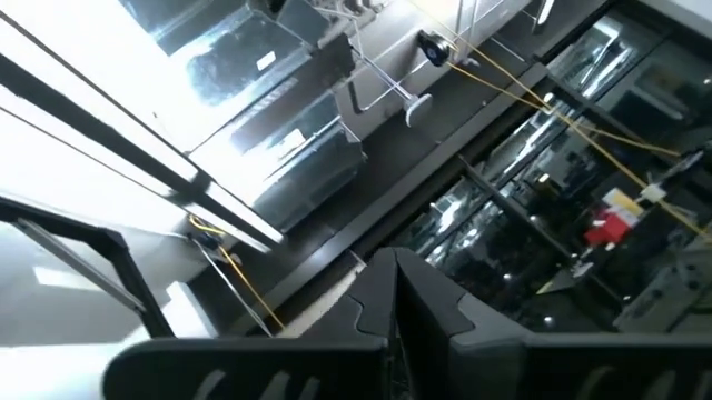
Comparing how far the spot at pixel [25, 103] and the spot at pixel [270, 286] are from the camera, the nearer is the spot at pixel [25, 103].
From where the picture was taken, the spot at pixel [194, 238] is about 3.52 m away.
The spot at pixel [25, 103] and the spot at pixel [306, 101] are 1.81 m apart.
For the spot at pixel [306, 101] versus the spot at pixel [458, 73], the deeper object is the spot at pixel [458, 73].
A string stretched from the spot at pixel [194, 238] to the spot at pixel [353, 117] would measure 2.05 m.
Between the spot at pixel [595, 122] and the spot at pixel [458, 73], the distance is 1.69 m.
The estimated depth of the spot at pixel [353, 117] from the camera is 3.94 m.
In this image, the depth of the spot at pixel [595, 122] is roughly 4.09 m.
